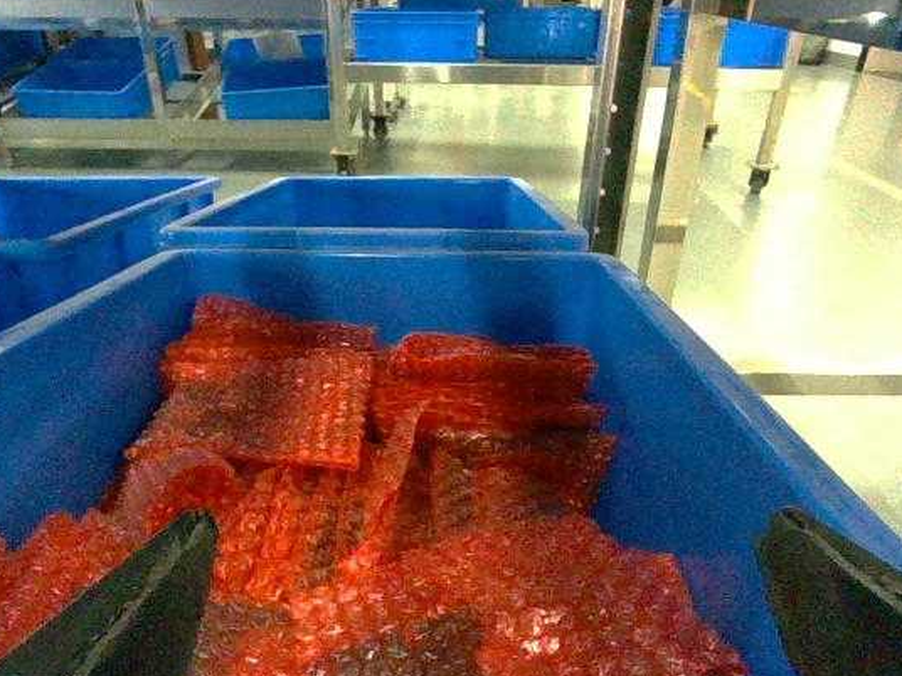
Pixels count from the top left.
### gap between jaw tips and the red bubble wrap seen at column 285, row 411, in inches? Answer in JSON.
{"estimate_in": 12.7}

